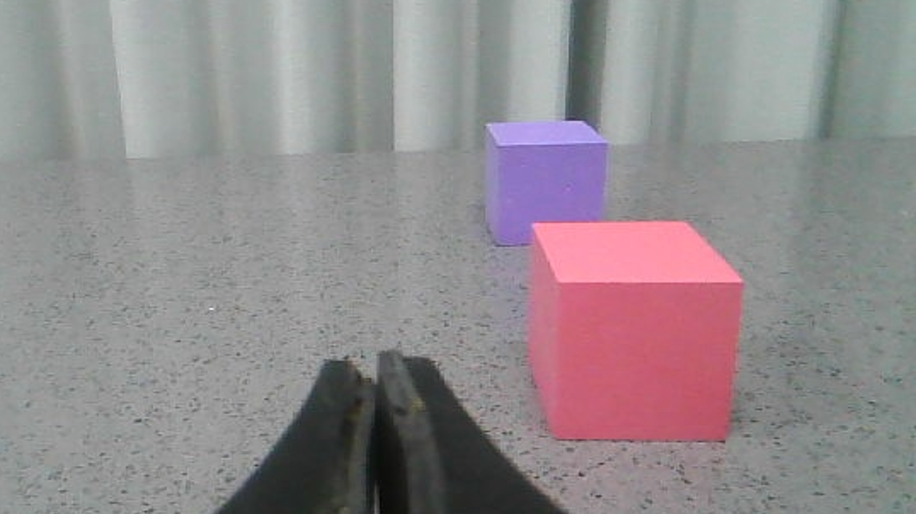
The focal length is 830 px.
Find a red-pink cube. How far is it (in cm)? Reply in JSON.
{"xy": [634, 300], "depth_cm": 27.7}
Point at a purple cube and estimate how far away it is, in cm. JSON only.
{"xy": [543, 167], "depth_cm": 46.9}
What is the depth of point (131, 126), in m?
0.70
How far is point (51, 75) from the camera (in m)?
0.71
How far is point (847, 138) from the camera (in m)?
0.70
